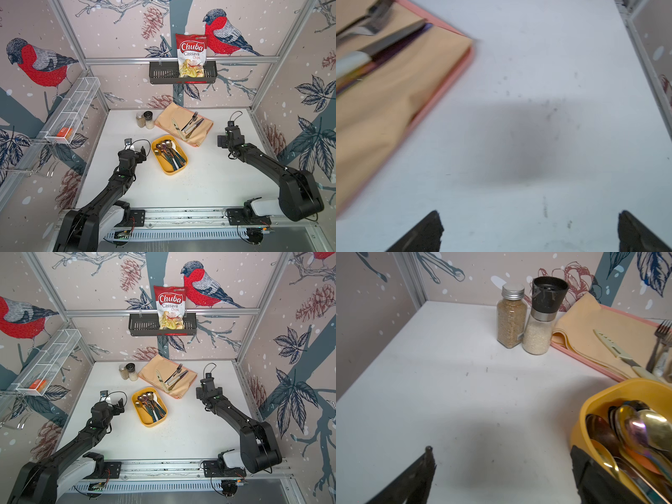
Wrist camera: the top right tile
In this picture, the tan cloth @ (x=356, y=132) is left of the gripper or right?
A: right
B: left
B
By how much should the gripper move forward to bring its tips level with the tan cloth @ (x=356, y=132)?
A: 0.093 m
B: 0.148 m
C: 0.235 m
A
